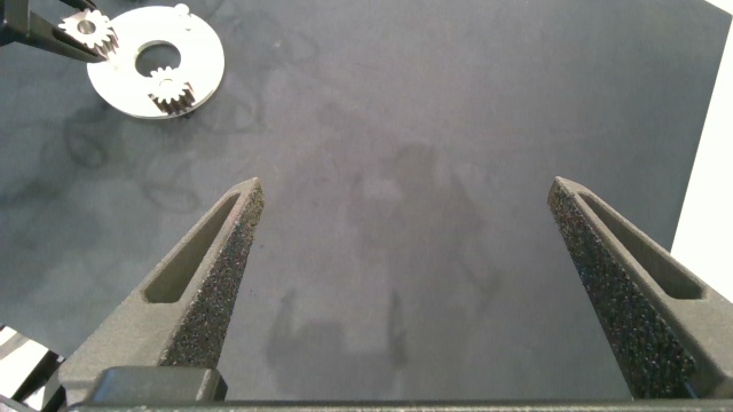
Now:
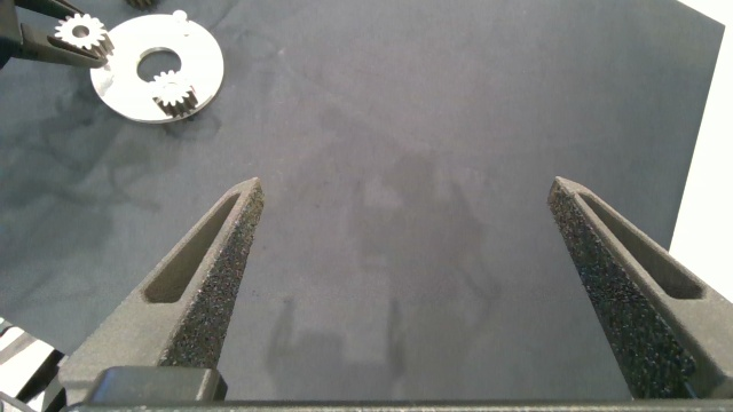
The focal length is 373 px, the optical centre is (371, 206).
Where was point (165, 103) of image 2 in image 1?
[160, 100]
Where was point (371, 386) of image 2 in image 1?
[371, 385]
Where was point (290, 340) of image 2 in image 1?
[289, 339]
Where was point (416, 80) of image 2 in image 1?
[416, 74]
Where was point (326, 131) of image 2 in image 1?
[324, 126]
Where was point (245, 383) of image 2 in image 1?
[244, 383]
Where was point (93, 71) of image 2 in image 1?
[90, 66]
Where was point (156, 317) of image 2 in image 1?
on the gripper
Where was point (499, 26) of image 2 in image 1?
[501, 17]
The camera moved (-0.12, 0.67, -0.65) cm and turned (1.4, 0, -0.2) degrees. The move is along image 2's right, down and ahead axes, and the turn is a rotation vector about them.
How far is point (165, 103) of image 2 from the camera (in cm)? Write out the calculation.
Match in image 1: (160, 100)
Lens distortion: small
Corrected for the turn = (160, 100) rotated by (-1.4, 0, 0.2) degrees = (162, 109)
Shift in y = 109 - 103 = 6 px, too small to triangulate
Estimated depth ≈ 38.3 cm
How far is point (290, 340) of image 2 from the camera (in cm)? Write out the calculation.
Match in image 1: (289, 339)
Lens distortion: small
Corrected for the turn = (289, 339) rotated by (-1.4, 0, 0.2) degrees = (288, 349)
Shift in y = 349 - 340 = 9 px, too small to triangulate
Estimated depth ≈ 36.4 cm
